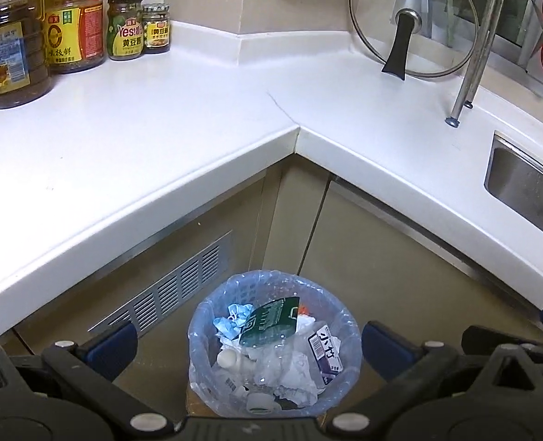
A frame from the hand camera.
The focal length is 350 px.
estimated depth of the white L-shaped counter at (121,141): 29 centimetres.
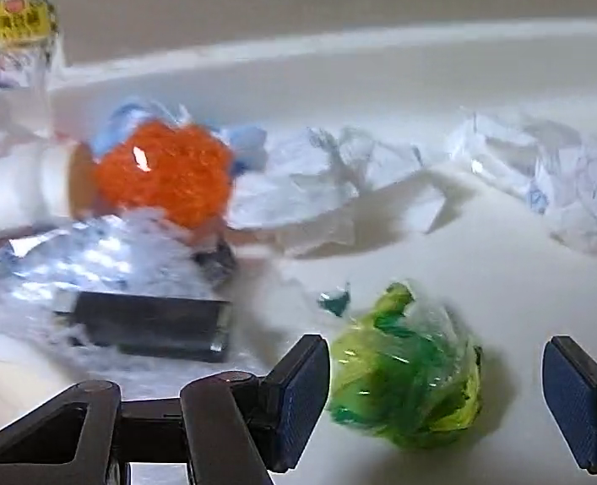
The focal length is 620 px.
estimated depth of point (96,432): 8 centimetres.
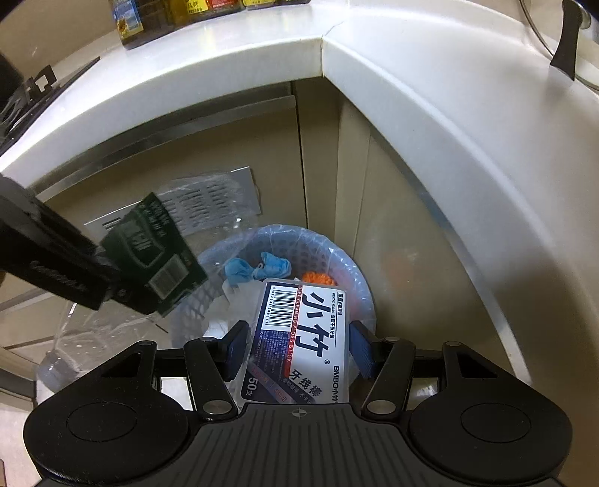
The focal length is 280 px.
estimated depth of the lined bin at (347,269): 34 centimetres.
